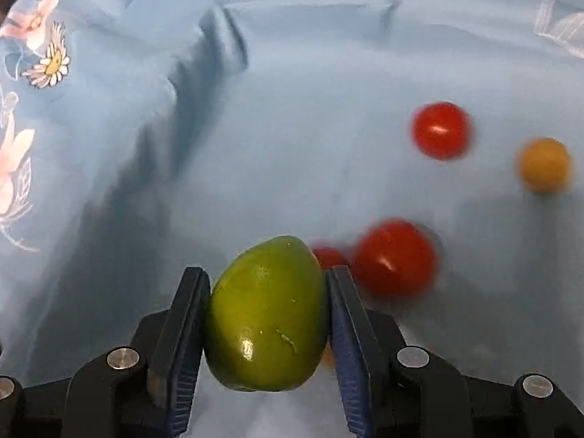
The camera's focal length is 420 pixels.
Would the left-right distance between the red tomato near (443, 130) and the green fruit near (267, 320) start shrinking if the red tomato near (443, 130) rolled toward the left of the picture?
yes
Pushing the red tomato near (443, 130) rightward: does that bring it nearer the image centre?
no
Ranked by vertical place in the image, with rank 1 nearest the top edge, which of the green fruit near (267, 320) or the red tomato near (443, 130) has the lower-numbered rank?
the red tomato
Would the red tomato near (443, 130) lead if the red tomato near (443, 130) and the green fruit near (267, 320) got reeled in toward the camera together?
no
